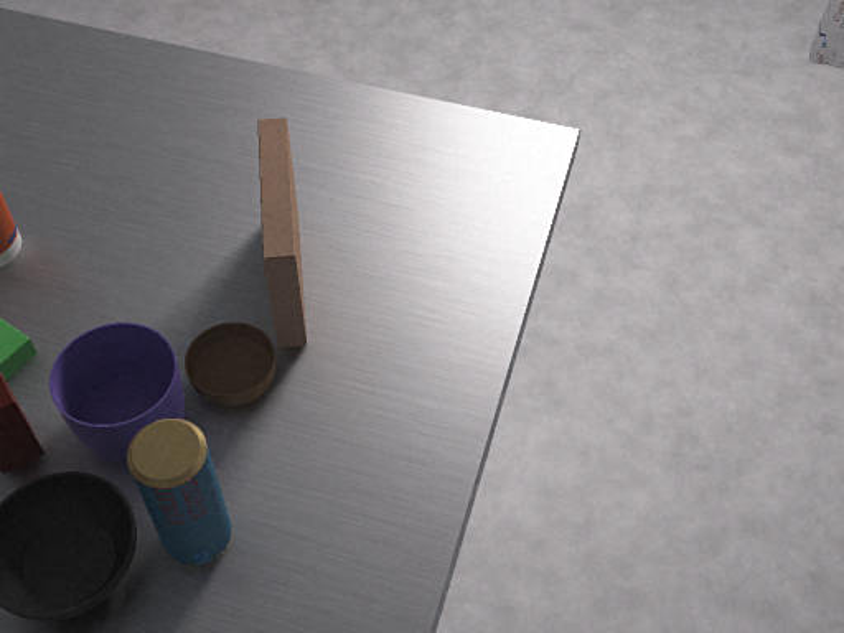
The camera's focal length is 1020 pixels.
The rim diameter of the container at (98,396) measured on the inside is 9.4 centimeters.
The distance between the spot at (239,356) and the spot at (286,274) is 10.8 centimeters.
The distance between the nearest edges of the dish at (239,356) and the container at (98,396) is 0.8 centimeters.
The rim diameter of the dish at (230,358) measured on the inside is 7.2 centimeters.
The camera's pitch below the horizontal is 53 deg.
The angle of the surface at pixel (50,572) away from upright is 90 deg.
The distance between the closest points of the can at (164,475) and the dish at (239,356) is 8.7 centimeters.
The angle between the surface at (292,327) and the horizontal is 90 deg.
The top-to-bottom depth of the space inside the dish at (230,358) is 1.7 centimeters.
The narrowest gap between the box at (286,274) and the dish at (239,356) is 0.6 centimeters.
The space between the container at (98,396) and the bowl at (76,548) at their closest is 2.5 centimeters.
